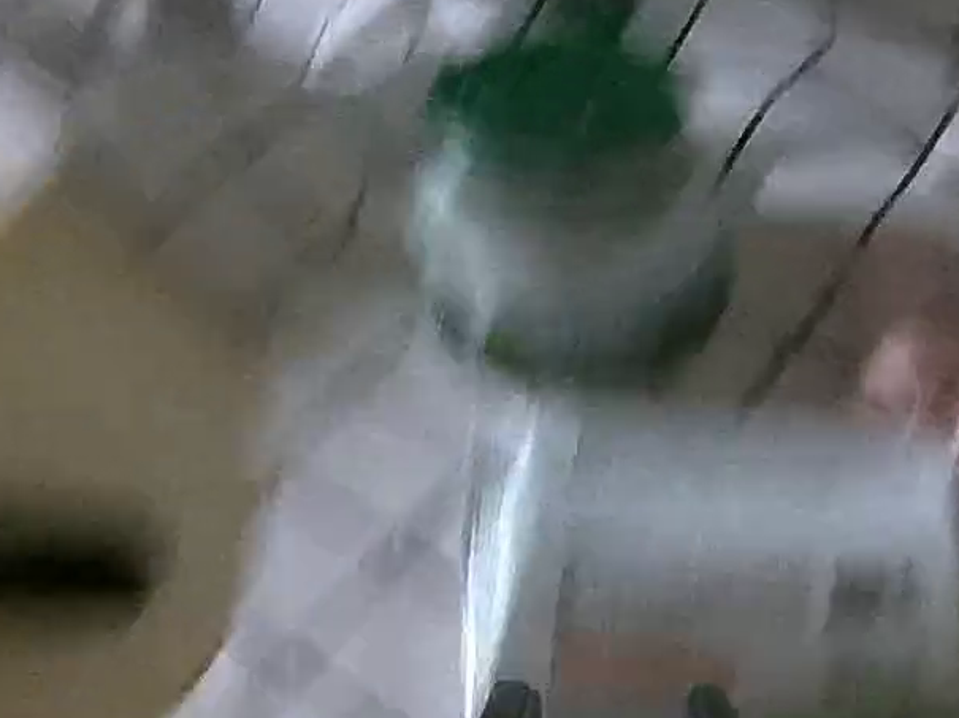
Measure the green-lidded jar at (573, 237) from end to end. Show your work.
Physical span ≈ 8.8 cm
Opposite edges: (488, 52), (636, 373)
Apparent span = √((636 − 488)² + (373 − 52)²) = 353 px
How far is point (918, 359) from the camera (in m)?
0.288
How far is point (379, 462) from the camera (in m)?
0.309
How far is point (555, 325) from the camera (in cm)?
27.0
